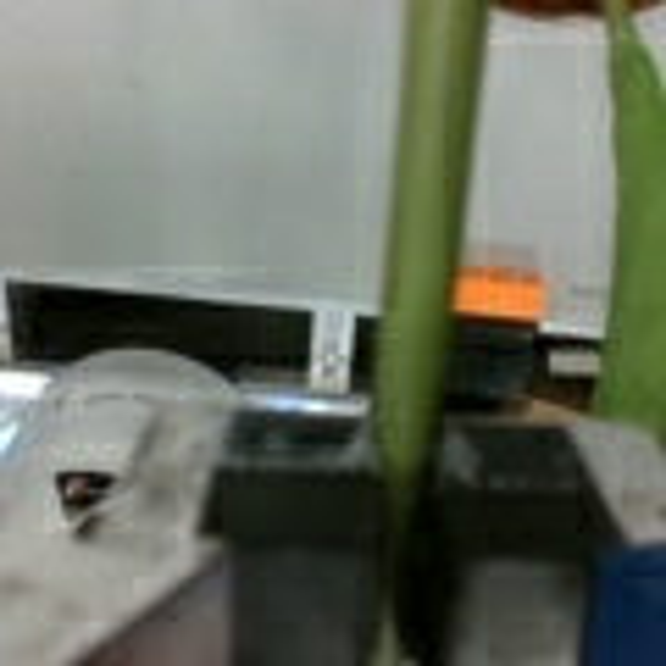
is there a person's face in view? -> No, there's no face in the photo.
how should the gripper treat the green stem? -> Grip lightly so it doesn't get crushed.
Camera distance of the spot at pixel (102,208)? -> 0.332 m
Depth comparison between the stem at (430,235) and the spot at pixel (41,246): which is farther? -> the spot at pixel (41,246)
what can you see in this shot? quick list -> A green stem, a green leaf, dark gripper jaws, an orange item, something blue at the edge and a pale grey panel behind.
